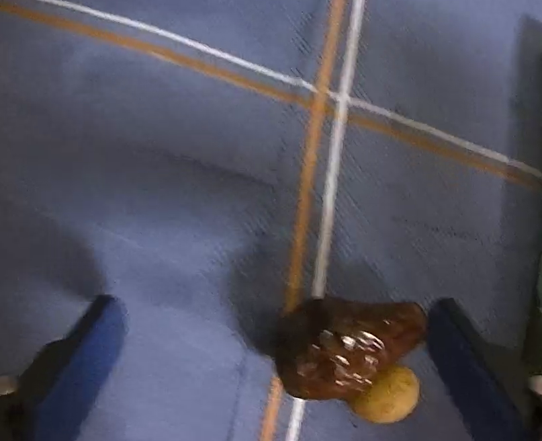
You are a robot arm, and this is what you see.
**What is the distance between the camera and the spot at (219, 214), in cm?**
approximately 14.2 cm

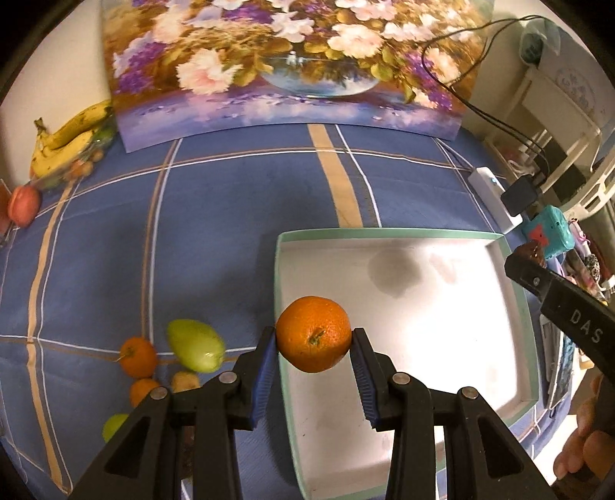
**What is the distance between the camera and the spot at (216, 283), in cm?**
approximately 19.4 cm

